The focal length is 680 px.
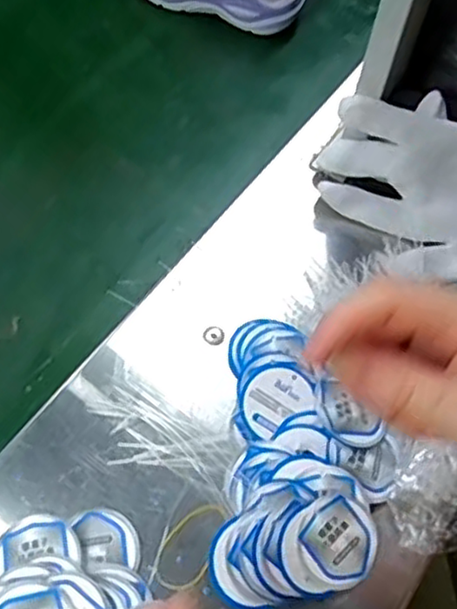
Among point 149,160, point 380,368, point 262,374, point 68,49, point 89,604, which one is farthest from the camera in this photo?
point 68,49

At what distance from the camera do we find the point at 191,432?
0.426m

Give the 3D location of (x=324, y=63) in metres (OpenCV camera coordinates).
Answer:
(0.094, -0.236, 0.661)

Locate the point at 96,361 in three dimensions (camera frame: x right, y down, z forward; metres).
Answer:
(-0.086, 0.037, 0.444)

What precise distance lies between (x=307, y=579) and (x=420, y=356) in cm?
16.9

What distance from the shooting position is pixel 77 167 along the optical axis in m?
0.547

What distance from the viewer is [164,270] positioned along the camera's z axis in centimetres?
49.6

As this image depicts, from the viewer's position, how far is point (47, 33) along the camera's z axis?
65.2 cm

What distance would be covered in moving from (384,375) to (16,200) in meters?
0.369

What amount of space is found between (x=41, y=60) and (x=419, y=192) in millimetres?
361

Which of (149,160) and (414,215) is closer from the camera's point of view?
(414,215)

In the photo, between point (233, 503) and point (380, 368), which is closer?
point (380, 368)

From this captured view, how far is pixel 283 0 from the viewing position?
0.640 metres

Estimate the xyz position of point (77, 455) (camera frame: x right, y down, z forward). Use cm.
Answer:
(-9.2, 9.1, 41.7)

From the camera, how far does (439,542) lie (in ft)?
1.302

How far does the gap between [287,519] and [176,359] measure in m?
0.126

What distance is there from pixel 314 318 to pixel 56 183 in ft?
0.767

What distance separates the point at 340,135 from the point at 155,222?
0.524ft

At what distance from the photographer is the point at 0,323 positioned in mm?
482

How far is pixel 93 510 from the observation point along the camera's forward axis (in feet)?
1.311

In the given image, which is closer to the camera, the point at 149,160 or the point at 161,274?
the point at 161,274

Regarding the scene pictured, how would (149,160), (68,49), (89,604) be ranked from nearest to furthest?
(89,604) < (149,160) < (68,49)

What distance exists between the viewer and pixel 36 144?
55.8 centimetres
